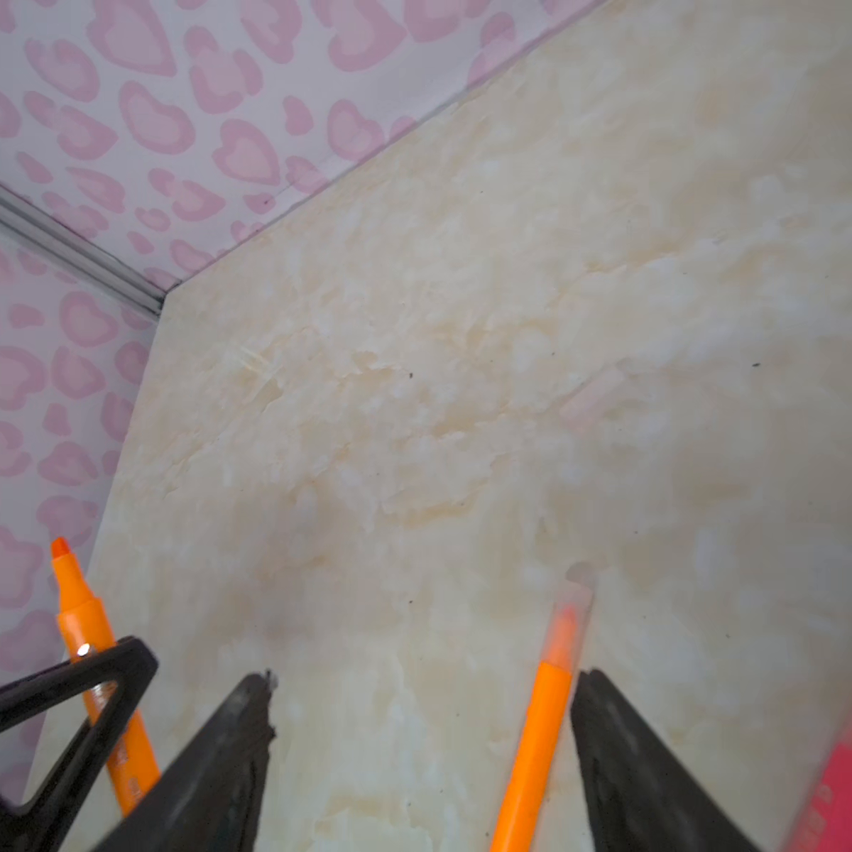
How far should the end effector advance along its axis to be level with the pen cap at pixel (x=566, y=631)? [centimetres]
9.3
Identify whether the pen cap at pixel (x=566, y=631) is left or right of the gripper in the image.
right
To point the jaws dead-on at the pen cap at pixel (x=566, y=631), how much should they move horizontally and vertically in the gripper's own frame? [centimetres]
6.9 to the right and 8.8 down
